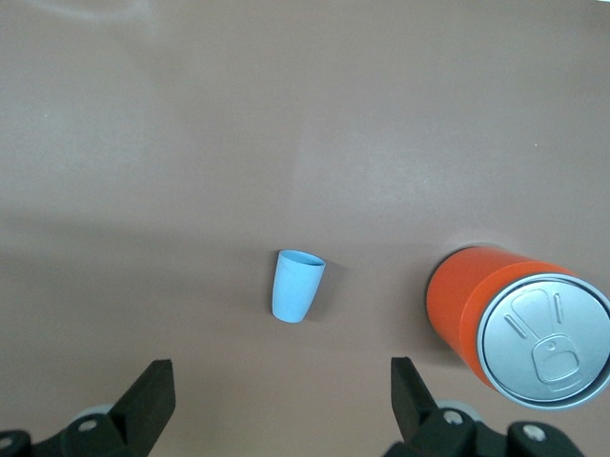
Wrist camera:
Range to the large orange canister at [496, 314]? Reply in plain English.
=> Judging by eye, the large orange canister at [496, 314] is 439 mm from the camera.
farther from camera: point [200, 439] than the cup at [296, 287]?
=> yes
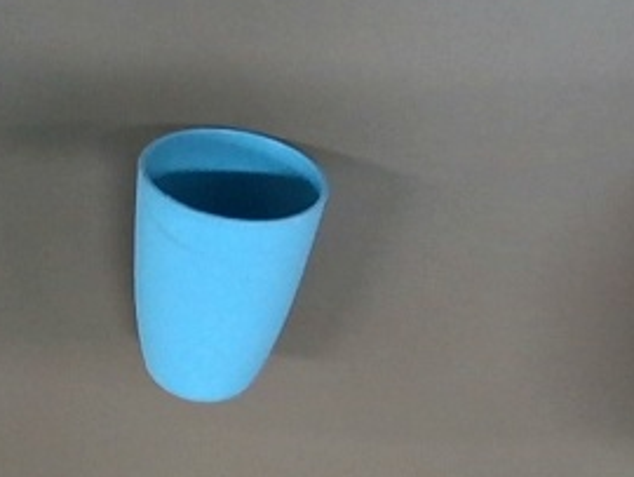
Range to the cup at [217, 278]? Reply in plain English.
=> Judging by eye, the cup at [217, 278] is 361 mm from the camera.
